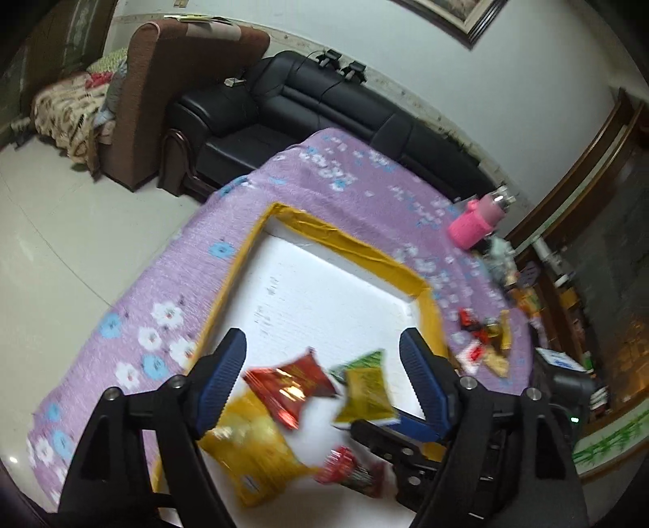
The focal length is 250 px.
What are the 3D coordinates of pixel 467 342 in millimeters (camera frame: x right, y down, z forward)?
(236, 121, 345)

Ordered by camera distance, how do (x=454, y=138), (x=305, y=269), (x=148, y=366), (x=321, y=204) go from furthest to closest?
(x=454, y=138) → (x=321, y=204) → (x=305, y=269) → (x=148, y=366)

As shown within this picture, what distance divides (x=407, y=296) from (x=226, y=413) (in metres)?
0.26

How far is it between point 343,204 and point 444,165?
1299 millimetres

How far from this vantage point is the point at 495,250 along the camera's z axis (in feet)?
1.93

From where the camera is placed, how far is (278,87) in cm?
114.9

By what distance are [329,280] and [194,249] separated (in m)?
0.14

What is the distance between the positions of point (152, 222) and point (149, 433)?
1.22m

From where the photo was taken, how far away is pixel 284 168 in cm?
36.1

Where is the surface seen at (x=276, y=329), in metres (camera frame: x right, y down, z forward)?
(-0.040, 0.053, 0.211)

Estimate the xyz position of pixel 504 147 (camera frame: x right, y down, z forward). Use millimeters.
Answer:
(1292, -854, 1260)

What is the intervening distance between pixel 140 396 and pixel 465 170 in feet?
5.67

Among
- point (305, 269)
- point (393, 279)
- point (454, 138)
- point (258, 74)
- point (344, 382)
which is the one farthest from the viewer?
point (454, 138)

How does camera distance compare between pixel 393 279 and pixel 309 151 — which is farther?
pixel 309 151

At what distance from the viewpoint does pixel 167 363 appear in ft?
0.47

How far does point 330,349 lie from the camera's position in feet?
0.74

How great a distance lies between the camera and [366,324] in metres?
0.27

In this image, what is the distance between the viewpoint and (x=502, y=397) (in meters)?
0.06

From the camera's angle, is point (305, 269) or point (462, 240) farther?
point (462, 240)

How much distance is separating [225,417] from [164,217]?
1.25 meters

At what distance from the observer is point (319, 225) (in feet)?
0.87

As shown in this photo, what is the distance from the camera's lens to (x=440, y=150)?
128.0 cm

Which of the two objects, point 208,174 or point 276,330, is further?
point 208,174
